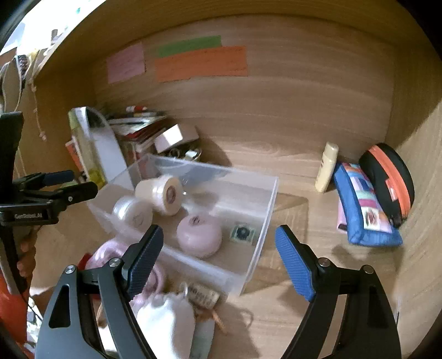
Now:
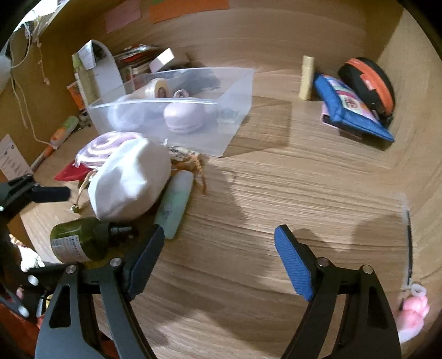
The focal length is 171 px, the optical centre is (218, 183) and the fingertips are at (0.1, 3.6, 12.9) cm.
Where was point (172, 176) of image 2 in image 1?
[196, 326]
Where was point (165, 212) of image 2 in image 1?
[194, 356]
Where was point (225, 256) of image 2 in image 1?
out of view
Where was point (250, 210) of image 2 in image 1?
[265, 348]
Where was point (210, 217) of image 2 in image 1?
[230, 355]
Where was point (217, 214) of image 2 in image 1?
[236, 353]
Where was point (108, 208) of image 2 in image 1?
out of view
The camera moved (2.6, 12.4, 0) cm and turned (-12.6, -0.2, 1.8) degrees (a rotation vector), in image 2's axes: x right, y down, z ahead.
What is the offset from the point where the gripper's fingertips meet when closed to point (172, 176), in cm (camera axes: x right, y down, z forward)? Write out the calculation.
In image 1: (196, 326)
Lens distortion: too large to triangulate
Estimated depth ≈ 17.0 cm
Right of the camera ≈ -4.7 cm
Down from the camera ≈ -0.8 cm
Offset = (right, down, depth) - fingertips = (-4.7, -0.8, 17.0) - (0.1, 3.6, 12.9) = (-4.8, -4.4, 4.1) cm
Would the fingertips close on that exact spot? no
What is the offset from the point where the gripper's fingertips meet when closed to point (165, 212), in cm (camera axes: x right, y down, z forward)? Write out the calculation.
In image 1: (194, 356)
Lens distortion: too large to triangulate
Estimated depth ≈ 13.8 cm
Right of the camera ≈ -4.5 cm
Down from the camera ≈ 2.4 cm
Offset = (right, down, depth) - fingertips = (-4.5, 2.4, 13.8) - (0.1, 3.6, 12.9) = (-4.6, -1.2, 0.9) cm
Would the fingertips close on that exact spot? maybe
